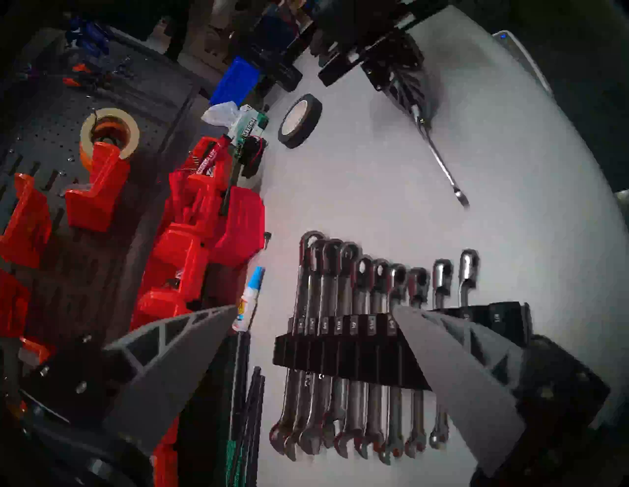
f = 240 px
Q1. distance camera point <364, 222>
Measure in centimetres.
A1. 26.8

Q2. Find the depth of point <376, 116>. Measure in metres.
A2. 0.312

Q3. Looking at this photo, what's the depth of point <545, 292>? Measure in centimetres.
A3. 12.8

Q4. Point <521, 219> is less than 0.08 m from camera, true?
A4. No

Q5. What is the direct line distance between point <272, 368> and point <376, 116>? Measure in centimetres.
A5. 36.6

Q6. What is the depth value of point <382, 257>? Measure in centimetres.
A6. 23.5

